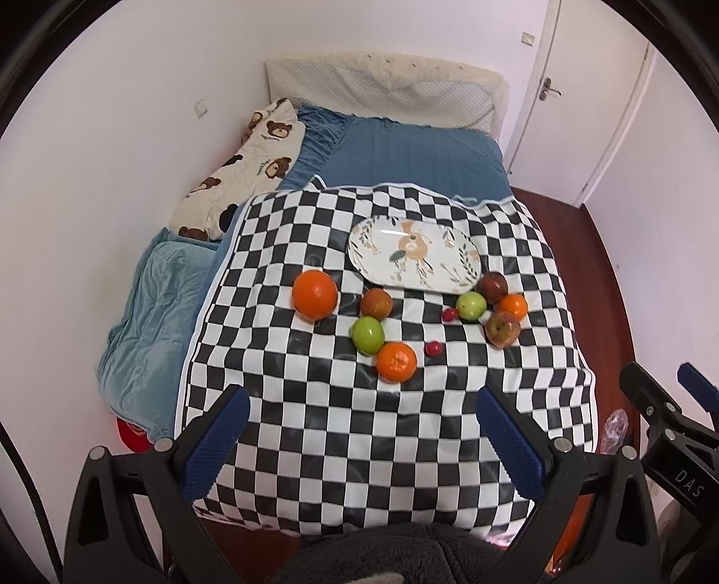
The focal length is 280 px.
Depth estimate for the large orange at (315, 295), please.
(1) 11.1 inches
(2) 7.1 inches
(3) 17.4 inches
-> 3
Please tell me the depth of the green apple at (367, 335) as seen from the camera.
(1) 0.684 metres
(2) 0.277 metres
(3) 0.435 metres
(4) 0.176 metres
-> 3
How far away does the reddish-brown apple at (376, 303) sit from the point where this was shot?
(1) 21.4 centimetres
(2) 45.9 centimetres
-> 2
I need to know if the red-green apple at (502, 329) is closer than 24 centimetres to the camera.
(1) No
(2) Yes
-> 1
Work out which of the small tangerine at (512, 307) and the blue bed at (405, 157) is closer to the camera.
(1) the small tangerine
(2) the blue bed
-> 1
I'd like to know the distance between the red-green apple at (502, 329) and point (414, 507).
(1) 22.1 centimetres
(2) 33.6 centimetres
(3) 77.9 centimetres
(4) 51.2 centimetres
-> 2
